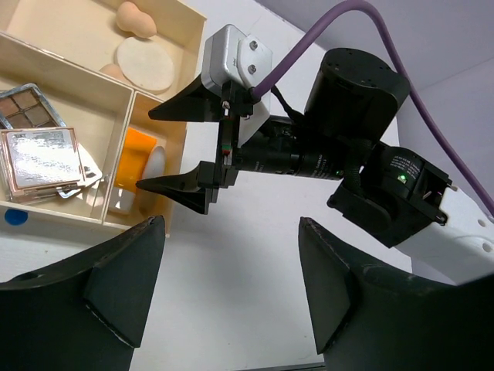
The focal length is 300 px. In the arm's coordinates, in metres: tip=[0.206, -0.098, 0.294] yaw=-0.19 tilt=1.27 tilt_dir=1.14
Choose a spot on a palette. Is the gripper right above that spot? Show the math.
Palette: at (25, 107)
Going straight down, the gripper lands at: (97, 257)
Offset right in the image: about -0.103 m
Offset up in the image: about 0.156 m
Image right, in the arm's axes = (cos(yaw), sin(yaw)) = (cos(-0.19), sin(-0.19)) = (0.982, -0.189)
Image up, in the arm's axes = (-sin(yaw), cos(yaw)) = (0.189, 0.982)
Move = offset right * image right + offset up * image up = -0.103 * (0.982, -0.189) + 0.156 * (0.189, 0.982) = (-0.072, 0.173) m
Goal = tip + move = (0.206, -0.098) + (-0.072, 0.173) = (0.134, 0.075) m
Distance to move = sqrt((-0.072)^2 + 0.173^2) = 0.187 m
Lined up (within 0.02 m)? 0.187 >= 0.02, so no
